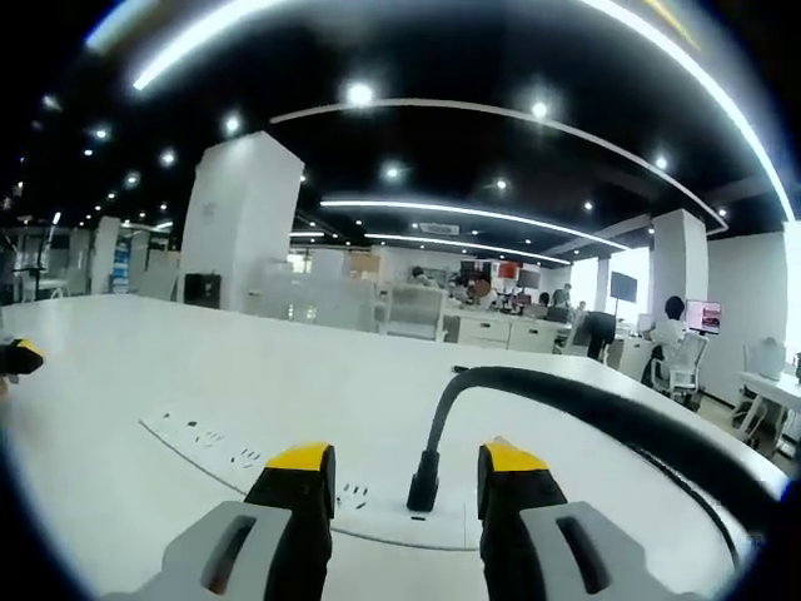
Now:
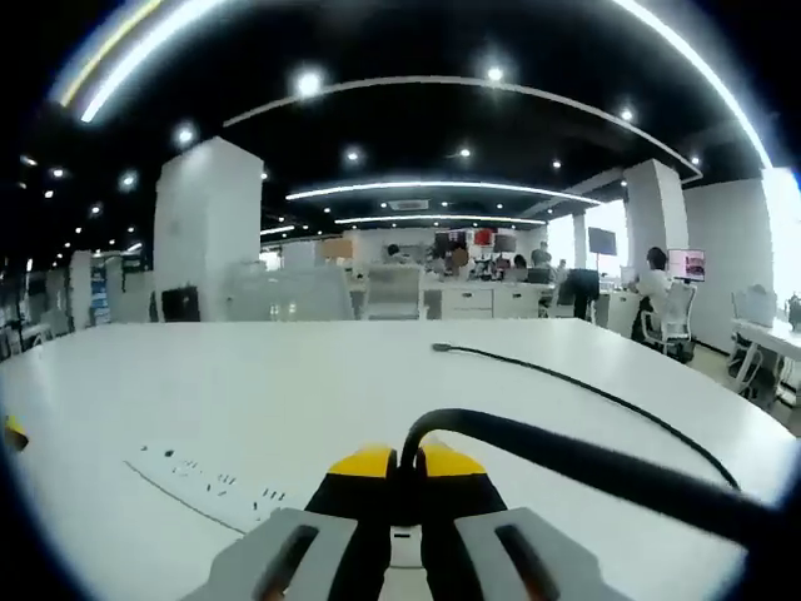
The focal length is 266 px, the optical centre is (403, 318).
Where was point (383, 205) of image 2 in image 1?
[414, 226]
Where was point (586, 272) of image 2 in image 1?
[604, 315]
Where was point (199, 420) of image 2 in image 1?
[219, 396]
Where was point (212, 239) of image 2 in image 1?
[243, 231]
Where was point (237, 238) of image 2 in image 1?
[267, 235]
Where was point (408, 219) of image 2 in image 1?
[437, 243]
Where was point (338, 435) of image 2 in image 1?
[356, 430]
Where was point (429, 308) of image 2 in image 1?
[448, 333]
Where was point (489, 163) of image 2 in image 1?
[523, 197]
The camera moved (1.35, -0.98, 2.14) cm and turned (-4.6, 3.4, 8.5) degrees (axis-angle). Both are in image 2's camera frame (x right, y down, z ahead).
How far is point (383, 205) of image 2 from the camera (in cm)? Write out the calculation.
Match in image 1: (414, 226)
Lens distortion: small
Corrected for the turn = (414, 226) rotated by (4.6, -3.4, -8.5) degrees = (383, 202)
Shift in y = 202 − 205 = -3 px, too small to triangulate
Depth ≈ 515.2 cm
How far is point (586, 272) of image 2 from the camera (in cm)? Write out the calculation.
Match in image 1: (604, 315)
Lens distortion: too large to triangulate
Depth ≈ 163.5 cm
